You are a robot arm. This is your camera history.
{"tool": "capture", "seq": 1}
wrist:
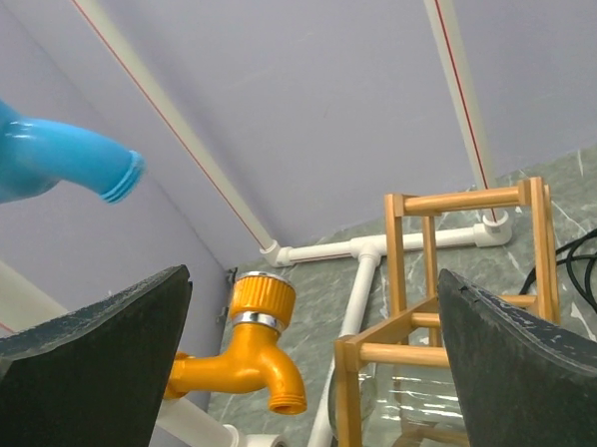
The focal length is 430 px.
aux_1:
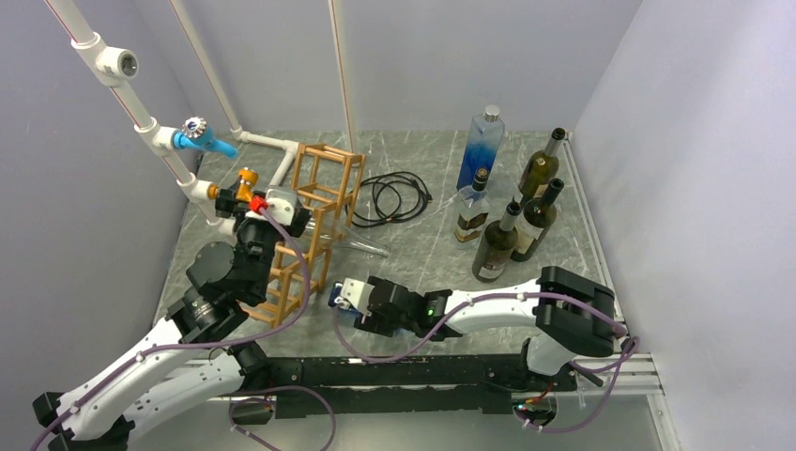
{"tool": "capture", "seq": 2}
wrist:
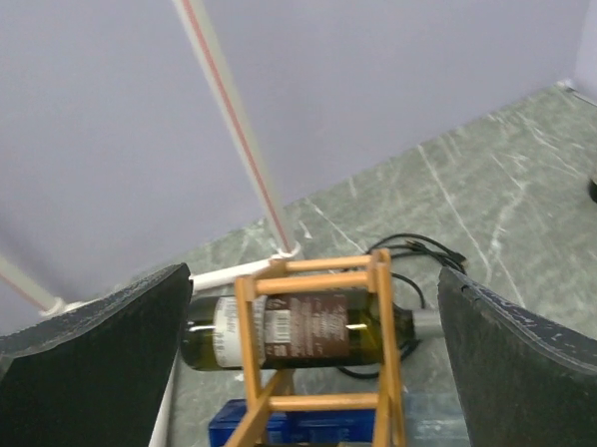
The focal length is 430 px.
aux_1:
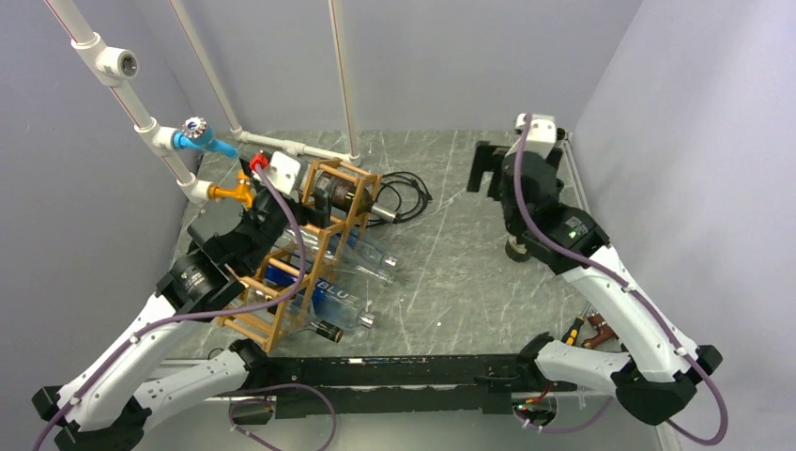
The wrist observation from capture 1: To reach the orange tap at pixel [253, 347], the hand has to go left.
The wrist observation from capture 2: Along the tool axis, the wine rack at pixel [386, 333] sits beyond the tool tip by seven centimetres.
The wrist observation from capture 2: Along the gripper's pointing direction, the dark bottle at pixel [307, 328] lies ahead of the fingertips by ten centimetres.
